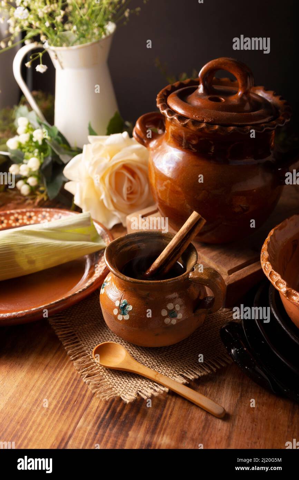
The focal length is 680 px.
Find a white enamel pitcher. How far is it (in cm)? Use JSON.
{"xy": [76, 88], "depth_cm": 97.5}
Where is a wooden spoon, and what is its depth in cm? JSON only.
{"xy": [129, 364], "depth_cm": 71.9}
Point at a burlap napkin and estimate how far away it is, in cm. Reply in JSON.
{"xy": [158, 359], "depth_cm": 73.5}
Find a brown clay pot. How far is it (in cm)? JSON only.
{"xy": [215, 151], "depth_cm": 77.1}
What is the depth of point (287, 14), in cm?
99.9
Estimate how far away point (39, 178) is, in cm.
101.4
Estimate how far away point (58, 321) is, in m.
0.78
